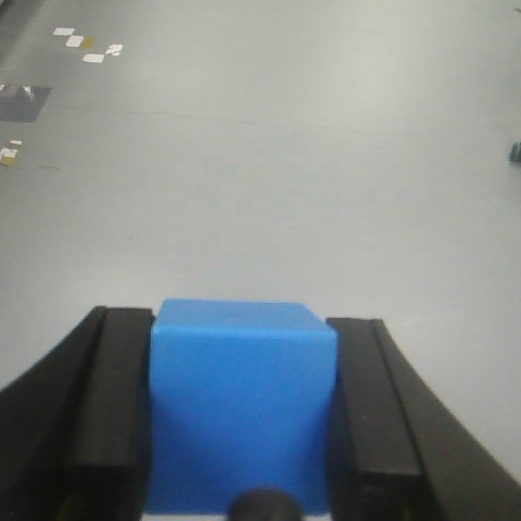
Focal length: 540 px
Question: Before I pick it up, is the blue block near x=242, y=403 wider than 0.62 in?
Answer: Yes.

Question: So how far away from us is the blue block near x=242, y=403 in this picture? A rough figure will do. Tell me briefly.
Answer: About 4 in from the camera.

